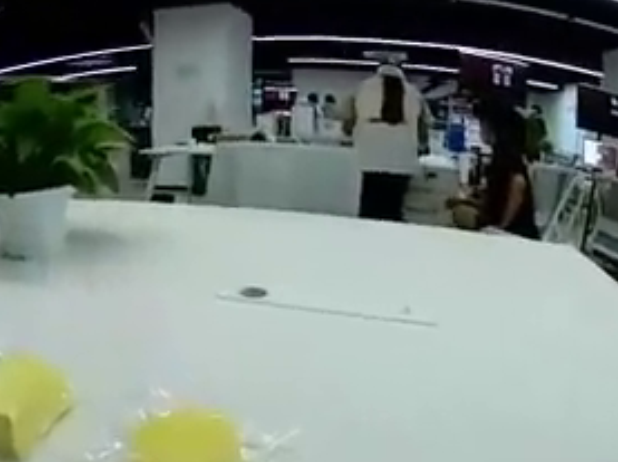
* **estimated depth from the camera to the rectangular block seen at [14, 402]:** 0.281 m
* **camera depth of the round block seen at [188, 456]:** 0.260 m
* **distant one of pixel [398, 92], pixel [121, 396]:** pixel [398, 92]
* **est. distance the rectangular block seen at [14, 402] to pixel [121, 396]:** 0.108 m
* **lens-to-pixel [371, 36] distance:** 5.314 m
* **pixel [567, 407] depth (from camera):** 0.393 m
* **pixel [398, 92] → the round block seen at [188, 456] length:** 2.640 m
